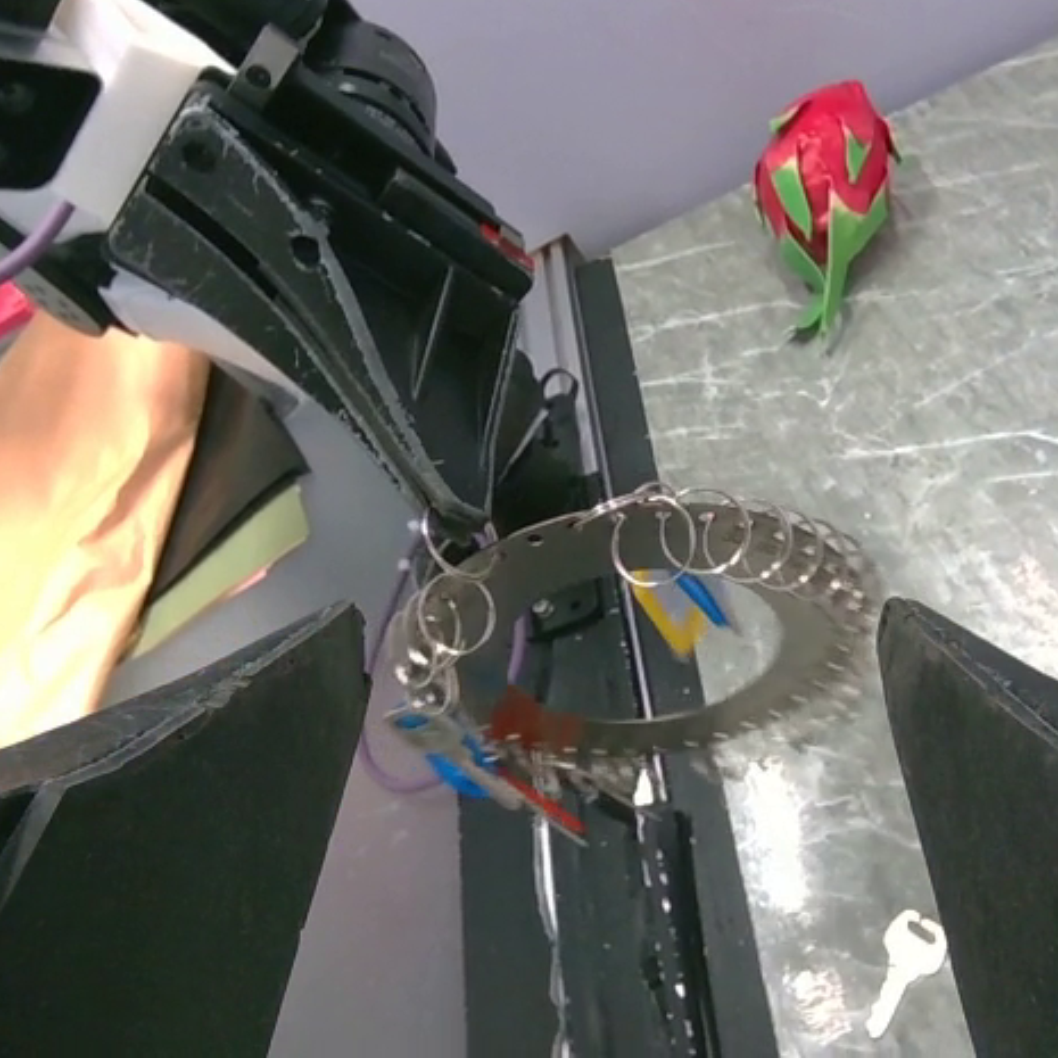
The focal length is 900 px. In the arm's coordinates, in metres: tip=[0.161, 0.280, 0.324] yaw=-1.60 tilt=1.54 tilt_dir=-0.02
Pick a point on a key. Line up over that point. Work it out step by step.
Key: at (915, 943)
Spot straight below the gripper: (941, 970)
Offset right in the picture ≈ -0.008 m
Offset up in the picture ≈ 0.011 m
Picture right, in the arm's axes = (cos(yaw), sin(yaw)) = (cos(-1.60), sin(-1.60)) = (-0.029, -1.000)
Picture up, in the arm's axes = (-sin(yaw), cos(yaw)) = (1.000, -0.029)
Move = offset right × picture right + offset up × picture up = -0.008 × (-0.029, -1.000) + 0.011 × (1.000, -0.029) = (0.011, 0.008) m
Target = tip + move = (0.161, 0.280) + (0.011, 0.008) = (0.172, 0.288) m
Distance to move = √(0.011² + 0.008²) = 0.014 m
Lined up to begin with (within 0.02 m)? 0.014 < 0.02, so yes
